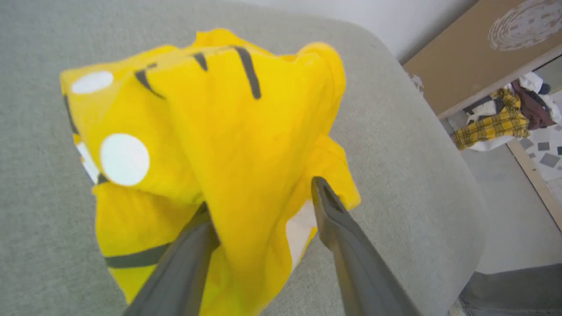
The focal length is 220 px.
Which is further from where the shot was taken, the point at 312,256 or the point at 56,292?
the point at 312,256

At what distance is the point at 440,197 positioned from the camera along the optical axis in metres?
0.309

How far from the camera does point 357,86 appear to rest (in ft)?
1.060

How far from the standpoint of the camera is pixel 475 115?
1.034 meters

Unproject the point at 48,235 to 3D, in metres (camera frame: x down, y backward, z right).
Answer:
(0.044, -0.110, -0.124)

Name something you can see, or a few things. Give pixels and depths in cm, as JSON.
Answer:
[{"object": "brown board", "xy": [474, 52], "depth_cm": 71.7}]

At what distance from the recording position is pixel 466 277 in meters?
0.267

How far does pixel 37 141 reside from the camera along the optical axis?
0.125 meters

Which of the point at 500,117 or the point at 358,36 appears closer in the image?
the point at 358,36

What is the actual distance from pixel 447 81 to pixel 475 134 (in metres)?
0.448

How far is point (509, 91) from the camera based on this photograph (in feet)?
3.087

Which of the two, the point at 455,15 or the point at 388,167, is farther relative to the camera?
the point at 455,15

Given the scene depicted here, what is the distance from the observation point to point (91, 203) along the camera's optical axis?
0.408 feet

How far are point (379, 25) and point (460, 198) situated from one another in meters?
0.541

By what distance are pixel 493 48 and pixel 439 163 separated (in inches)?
25.95

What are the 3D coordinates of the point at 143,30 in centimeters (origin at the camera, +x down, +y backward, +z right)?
(-11.6, -20.0, -12.8)

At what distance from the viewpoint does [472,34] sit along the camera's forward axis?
2.335 feet

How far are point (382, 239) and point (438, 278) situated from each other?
9.7 cm
